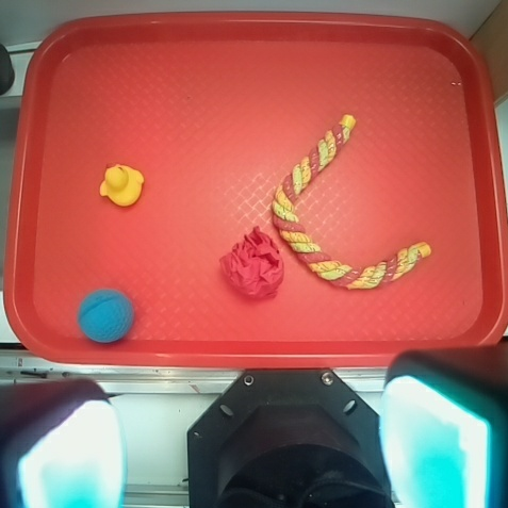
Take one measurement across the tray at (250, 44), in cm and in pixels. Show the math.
Real size ≈ 41.2 cm
Edges: (12, 191), (504, 191)
Apparent size = 504 − 12 = 492 px
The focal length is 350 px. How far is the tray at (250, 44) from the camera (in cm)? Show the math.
Depth = focal length × real size / apparent size = 350 × 41.2 / 492 = 29.3 cm
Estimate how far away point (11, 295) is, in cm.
26.9
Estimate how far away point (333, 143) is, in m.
0.290
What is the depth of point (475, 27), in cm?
30.6
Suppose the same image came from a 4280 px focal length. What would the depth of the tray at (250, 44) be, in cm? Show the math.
Depth = focal length × real size / apparent size = 4280 × 41.2 / 492 = 358.4 cm
